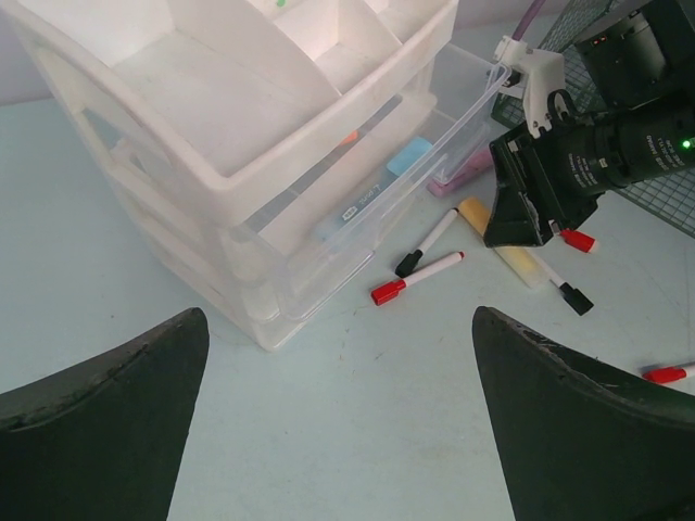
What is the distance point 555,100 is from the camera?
37.9cm

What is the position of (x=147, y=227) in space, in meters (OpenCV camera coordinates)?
(-0.170, -0.028, 0.392)

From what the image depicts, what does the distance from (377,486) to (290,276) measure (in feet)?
0.62

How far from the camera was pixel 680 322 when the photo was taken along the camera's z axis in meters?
0.45

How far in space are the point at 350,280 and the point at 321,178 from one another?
14.4 cm

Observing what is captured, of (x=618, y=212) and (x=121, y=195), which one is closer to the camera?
(x=121, y=195)

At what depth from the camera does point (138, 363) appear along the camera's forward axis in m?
0.10

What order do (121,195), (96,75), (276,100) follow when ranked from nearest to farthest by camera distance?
(96,75)
(276,100)
(121,195)

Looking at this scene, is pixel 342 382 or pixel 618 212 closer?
pixel 342 382

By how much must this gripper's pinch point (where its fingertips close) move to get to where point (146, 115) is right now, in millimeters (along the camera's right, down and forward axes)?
(-94, -88, 74)

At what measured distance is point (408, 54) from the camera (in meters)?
0.30

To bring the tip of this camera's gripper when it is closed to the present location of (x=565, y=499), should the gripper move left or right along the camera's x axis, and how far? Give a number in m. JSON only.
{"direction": "right", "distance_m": 0.045}

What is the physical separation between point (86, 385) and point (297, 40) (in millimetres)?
269

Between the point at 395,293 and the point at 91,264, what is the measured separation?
307 mm

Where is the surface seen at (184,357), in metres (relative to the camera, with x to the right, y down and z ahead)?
(-0.045, 0.027, 0.128)

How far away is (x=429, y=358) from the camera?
425 millimetres

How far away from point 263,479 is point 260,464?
12 millimetres

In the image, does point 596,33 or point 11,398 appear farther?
point 596,33

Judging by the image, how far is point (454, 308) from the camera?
0.45m

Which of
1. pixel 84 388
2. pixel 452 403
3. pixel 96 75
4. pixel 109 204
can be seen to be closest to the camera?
pixel 84 388

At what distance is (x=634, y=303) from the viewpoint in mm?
458

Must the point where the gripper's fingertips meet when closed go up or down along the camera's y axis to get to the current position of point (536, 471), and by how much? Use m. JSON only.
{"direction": "down", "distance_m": 0.027}

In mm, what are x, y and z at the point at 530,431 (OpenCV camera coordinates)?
(41, 38, 104)

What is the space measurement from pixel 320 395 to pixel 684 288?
0.38m

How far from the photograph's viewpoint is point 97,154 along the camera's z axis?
335 mm

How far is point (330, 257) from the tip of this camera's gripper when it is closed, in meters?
0.18

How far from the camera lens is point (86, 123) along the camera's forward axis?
1.009 feet
